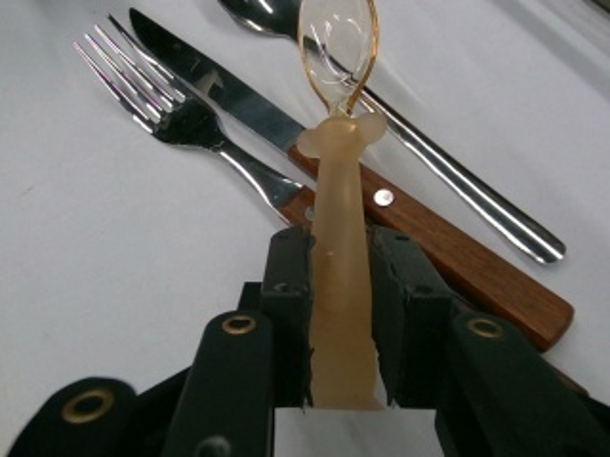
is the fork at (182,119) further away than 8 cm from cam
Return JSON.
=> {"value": true}
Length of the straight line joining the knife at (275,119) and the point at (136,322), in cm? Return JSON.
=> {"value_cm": 8.4}
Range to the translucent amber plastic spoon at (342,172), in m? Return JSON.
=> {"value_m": 0.093}
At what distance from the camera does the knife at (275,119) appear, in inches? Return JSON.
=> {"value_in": 5.9}
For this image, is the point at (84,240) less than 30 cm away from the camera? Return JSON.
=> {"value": true}
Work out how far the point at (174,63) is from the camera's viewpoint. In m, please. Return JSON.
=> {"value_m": 0.165}
